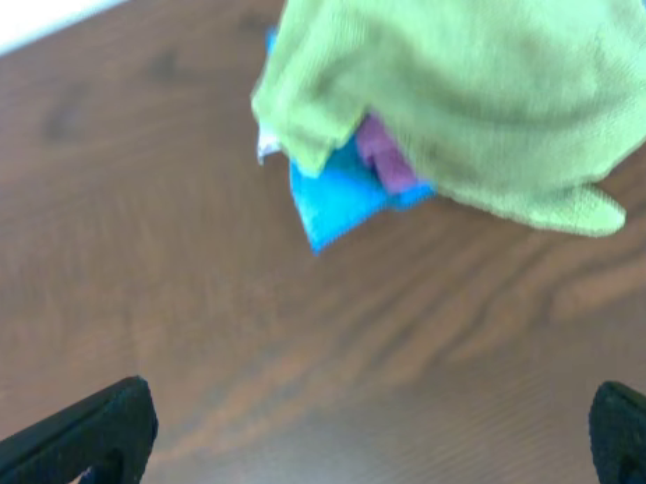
What's the hand-relative offset to the green cloth located at 518,89 in inches? A rough figure will do.
right 3, up 2, forward 7
How far to go forward till I'm level with the purple cloth located at 378,151 in inches? A rough figure will do.
8
